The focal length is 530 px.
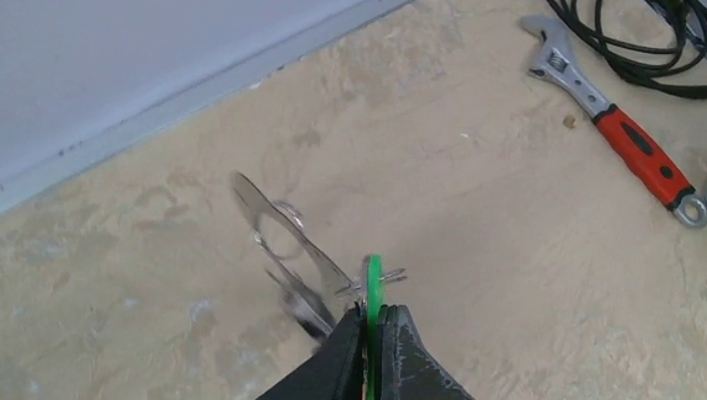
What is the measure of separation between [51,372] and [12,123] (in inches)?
6.94

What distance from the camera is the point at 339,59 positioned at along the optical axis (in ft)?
1.611

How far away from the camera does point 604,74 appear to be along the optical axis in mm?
506

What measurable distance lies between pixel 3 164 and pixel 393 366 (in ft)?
1.381

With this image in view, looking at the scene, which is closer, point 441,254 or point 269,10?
point 441,254

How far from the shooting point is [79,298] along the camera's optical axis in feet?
1.264

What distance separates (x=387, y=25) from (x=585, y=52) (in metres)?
0.201

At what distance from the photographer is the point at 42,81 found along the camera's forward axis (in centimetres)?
38.9

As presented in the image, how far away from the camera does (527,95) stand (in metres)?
0.490

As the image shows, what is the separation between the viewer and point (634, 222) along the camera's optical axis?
17.34 inches

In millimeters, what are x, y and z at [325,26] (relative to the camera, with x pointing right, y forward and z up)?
(-24, 507, 162)

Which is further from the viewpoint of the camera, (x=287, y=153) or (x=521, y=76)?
(x=521, y=76)

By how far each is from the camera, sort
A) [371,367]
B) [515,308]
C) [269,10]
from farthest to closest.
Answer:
[269,10], [515,308], [371,367]

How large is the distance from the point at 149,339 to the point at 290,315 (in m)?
0.096

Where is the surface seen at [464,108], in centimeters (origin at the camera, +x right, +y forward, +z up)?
(10.2, 47.8, 8.3)

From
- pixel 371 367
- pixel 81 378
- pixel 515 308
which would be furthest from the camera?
pixel 515 308

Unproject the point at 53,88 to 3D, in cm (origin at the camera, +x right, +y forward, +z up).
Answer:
(-21.0, 40.0, 7.9)

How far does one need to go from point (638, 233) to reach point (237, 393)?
0.351m

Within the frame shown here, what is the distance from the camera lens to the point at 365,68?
489mm

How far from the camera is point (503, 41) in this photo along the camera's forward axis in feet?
1.689

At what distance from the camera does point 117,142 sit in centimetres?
44.1

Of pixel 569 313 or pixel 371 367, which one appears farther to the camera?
pixel 569 313

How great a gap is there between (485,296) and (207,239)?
21.7cm
